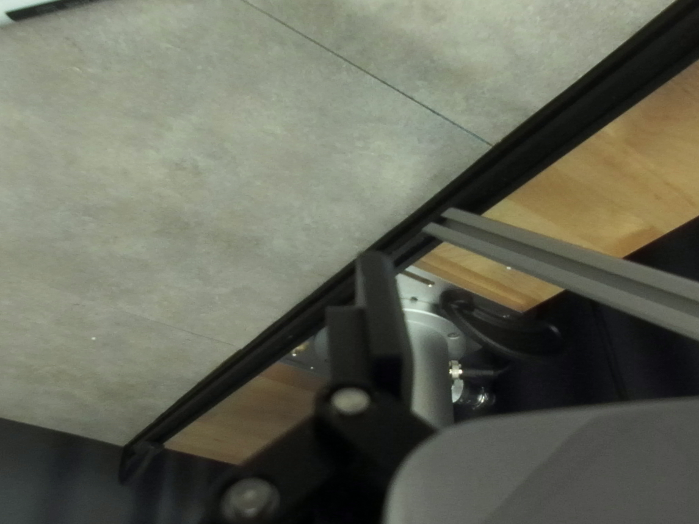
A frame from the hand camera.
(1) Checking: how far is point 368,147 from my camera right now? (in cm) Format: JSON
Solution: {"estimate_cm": 37.3}
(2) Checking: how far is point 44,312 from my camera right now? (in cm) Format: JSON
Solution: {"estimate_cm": 54.5}
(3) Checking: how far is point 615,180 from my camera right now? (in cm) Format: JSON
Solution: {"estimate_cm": 40.4}
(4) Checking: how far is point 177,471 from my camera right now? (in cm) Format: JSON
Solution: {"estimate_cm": 84.2}
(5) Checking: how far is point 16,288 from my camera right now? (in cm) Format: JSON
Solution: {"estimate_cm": 51.4}
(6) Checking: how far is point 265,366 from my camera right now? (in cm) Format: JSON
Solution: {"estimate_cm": 57.1}
